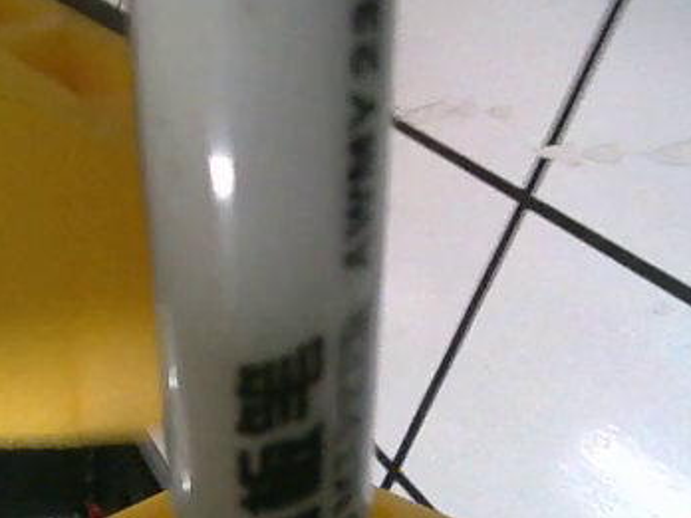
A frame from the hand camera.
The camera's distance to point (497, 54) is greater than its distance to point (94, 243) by 17.7 centimeters.
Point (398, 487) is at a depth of 26.3 centimeters.
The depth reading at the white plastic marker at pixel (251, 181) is 4.1 centimeters.
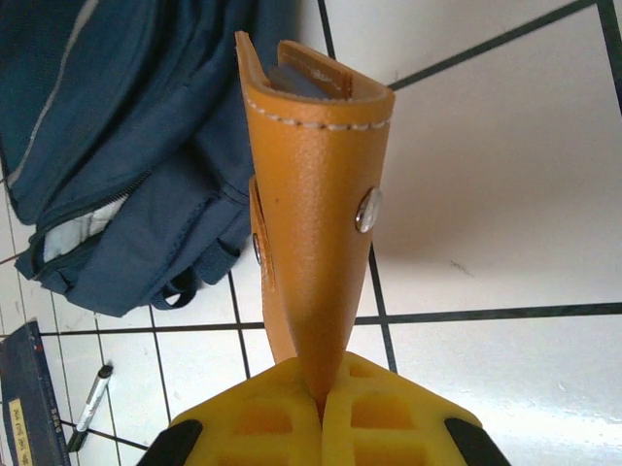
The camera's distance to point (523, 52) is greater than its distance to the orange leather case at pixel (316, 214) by 8.3 centimeters.
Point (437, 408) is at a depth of 6.5 centimeters.
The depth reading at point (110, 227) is 20.2 centimeters.
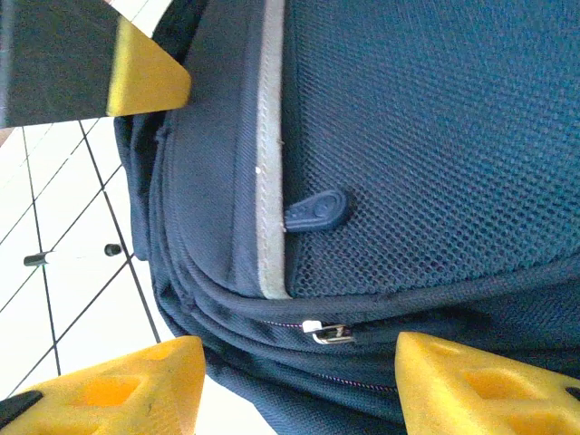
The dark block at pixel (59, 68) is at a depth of 12.0 centimeters.
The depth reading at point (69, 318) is 29.3 centimeters.
